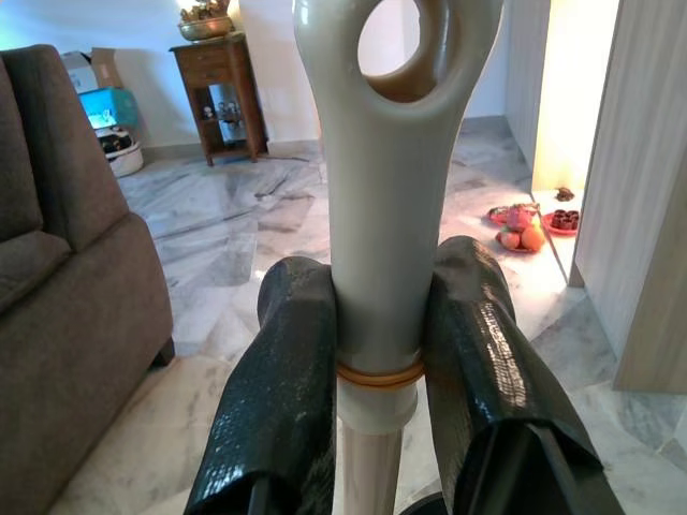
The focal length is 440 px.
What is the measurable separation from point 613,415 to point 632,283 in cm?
27.7

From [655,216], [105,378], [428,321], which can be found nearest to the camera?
[428,321]

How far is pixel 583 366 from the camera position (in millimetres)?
1006

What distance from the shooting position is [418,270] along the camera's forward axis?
80 mm

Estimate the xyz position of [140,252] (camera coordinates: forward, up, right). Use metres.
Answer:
(1.002, 0.010, -0.474)

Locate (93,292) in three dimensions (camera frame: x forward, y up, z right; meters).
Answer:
(0.881, -0.072, -0.511)

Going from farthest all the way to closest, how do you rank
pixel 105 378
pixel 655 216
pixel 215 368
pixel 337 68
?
pixel 215 368 > pixel 105 378 > pixel 655 216 > pixel 337 68

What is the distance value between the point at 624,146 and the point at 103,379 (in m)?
1.19

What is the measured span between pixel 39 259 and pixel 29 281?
0.143ft

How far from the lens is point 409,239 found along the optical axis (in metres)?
0.08

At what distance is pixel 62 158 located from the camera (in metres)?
0.85

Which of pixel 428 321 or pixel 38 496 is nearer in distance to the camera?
pixel 428 321

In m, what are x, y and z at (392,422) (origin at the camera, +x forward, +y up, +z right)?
(0.109, -0.041, 0.011)

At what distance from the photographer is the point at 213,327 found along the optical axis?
1.31 meters

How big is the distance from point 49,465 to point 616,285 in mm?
1183

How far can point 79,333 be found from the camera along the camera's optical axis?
85.2cm

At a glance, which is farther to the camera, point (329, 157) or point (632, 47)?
point (632, 47)

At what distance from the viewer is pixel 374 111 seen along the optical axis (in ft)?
0.21

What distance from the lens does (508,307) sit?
0.09 metres

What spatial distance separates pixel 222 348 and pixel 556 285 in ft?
3.19

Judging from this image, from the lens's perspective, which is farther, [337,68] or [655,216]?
[655,216]

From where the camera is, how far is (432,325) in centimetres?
8.4

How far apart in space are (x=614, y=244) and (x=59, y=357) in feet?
3.77
